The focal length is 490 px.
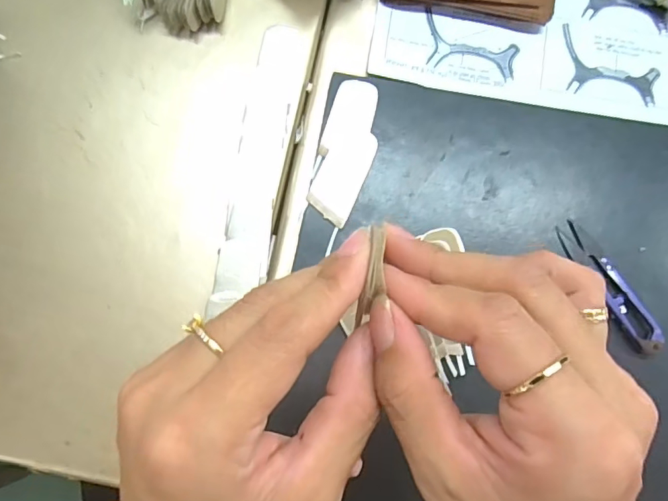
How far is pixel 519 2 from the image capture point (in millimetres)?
388

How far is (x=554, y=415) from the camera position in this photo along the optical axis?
123 millimetres

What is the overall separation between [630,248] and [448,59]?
0.642 ft

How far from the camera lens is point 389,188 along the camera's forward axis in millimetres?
352

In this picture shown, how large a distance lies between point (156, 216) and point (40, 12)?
191mm

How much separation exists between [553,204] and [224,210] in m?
0.236

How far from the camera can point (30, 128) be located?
0.372 m

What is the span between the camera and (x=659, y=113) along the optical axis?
38.7 cm

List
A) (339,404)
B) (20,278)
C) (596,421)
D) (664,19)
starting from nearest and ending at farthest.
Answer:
(596,421), (339,404), (20,278), (664,19)

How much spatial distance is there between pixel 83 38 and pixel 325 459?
0.380 meters

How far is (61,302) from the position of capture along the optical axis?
1.156 ft

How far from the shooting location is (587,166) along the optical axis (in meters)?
0.356

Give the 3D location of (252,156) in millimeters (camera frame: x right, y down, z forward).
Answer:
(-61, -71, 373)

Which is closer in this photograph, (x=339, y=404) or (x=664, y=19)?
(x=339, y=404)

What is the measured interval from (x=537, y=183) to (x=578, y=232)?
4.4 centimetres

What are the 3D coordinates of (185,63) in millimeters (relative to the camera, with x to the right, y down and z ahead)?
(-115, -145, 384)

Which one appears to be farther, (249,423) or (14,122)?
(14,122)

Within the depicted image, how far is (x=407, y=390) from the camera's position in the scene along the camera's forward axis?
14.5 centimetres

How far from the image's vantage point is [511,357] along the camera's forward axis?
130 mm

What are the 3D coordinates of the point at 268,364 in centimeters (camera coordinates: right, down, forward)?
(-1.7, 3.0, 13.1)

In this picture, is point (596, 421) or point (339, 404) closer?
point (596, 421)

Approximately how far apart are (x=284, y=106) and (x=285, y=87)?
1.7 centimetres

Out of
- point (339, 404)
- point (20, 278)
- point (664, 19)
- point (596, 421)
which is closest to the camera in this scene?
point (596, 421)
